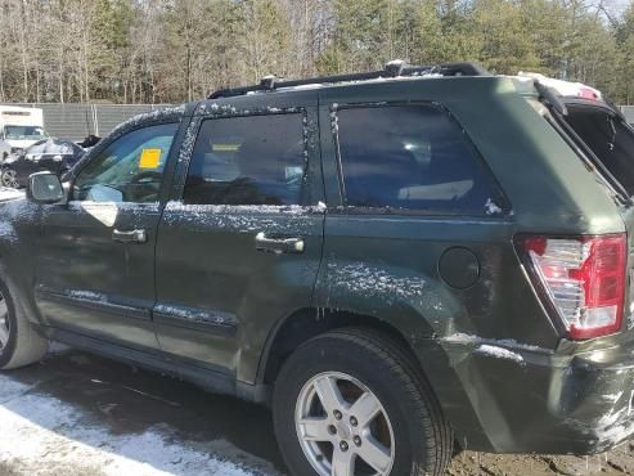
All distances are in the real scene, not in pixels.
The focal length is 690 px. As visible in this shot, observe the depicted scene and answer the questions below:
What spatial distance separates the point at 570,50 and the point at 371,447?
46.4 metres

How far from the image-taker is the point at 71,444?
3736 mm

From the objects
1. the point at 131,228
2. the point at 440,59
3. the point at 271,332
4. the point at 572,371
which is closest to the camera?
the point at 572,371

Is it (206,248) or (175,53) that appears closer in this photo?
(206,248)

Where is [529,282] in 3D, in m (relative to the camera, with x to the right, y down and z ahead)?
(0.75, 0.16, 2.41)

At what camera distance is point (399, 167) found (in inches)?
113

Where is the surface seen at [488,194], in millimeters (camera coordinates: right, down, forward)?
(638, -160, 2562)

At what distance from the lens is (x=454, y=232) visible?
257cm

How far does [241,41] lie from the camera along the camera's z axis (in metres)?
38.8

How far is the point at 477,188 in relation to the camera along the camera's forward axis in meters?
2.60

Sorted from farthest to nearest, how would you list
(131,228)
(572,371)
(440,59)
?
(440,59) > (131,228) > (572,371)

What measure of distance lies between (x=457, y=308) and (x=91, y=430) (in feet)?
7.88

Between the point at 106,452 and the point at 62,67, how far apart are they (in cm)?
4127

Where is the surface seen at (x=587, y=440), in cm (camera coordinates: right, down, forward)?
(98, 73, 246)

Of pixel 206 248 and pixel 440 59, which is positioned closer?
pixel 206 248

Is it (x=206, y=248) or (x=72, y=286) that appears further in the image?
(x=72, y=286)

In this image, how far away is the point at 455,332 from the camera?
2548 millimetres

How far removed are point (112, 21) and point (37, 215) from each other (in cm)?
4277

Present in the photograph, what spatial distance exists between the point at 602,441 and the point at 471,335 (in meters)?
0.61

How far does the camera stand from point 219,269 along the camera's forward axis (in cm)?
333

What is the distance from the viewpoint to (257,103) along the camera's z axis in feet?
11.1

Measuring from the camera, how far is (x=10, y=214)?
4637 mm

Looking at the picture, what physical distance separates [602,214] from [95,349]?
3.03 m
